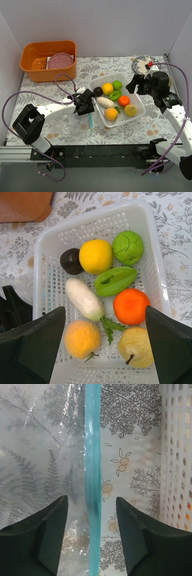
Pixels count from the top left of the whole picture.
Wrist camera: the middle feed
sideways offset of the brown ball @ <71, 261> from fingertips (millimetres; count right as positive) = -81
side shift to align with the white basket @ <39, 272> (millimetres; count right as positive) = -148
fingers to the brown ball @ <71, 261> forward along the gripper's axis (millimetres) = 203
